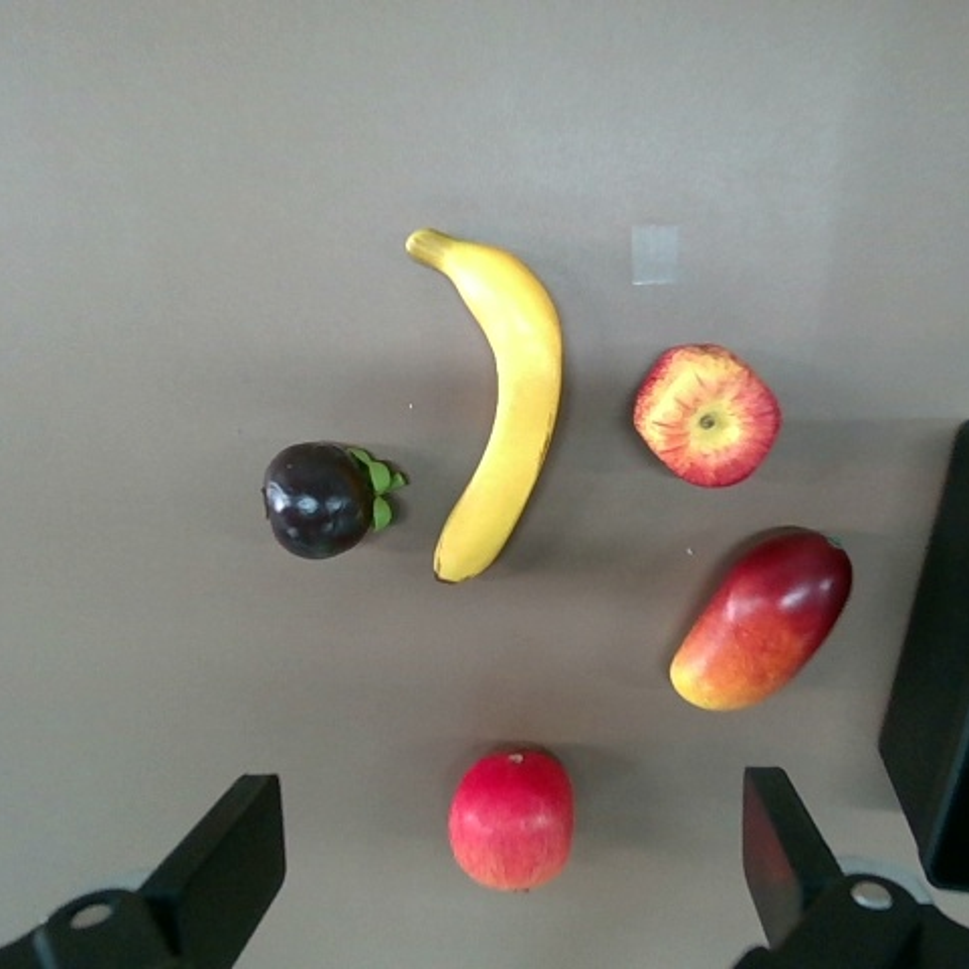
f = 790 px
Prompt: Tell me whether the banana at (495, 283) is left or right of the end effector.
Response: Should be left.

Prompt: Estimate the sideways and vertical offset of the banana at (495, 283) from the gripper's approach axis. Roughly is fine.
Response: Go 3cm left and 15cm up.

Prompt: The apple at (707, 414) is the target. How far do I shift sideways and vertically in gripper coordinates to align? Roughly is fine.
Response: Go 8cm right and 8cm up.

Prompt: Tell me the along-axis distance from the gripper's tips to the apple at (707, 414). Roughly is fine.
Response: 22cm more.

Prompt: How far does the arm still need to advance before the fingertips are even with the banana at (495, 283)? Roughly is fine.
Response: About 24cm, forward only.

